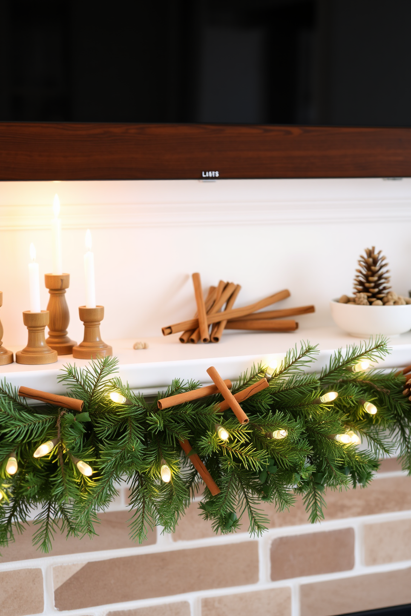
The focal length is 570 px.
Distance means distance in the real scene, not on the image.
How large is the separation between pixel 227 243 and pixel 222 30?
380 millimetres

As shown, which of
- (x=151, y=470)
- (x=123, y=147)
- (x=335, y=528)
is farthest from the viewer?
(x=335, y=528)

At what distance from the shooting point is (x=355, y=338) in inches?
41.6

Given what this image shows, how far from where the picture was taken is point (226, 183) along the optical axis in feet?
3.62

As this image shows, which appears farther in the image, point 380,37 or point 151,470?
point 380,37

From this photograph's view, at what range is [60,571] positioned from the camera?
1.09 meters

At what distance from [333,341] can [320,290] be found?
182 millimetres

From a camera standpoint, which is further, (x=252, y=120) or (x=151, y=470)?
(x=252, y=120)

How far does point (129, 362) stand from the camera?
2.92ft

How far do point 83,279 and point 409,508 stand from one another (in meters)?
0.87

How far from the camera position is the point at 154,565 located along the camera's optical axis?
3.73 ft

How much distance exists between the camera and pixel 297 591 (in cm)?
122

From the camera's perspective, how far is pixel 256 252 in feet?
3.75

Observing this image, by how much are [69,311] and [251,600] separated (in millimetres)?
717

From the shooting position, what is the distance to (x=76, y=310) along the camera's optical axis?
107 centimetres

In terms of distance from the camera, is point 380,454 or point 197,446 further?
point 380,454

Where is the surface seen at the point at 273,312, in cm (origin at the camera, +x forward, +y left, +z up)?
(113, -14, -1)

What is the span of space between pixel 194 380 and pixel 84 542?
46 cm

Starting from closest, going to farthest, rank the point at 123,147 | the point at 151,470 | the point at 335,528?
the point at 151,470
the point at 123,147
the point at 335,528

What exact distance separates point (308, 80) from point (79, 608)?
1.10m

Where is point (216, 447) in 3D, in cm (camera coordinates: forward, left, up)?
(80, -2, -20)

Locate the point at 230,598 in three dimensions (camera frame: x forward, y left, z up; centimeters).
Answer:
(118, -5, -61)

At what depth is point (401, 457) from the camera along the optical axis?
1.10 m
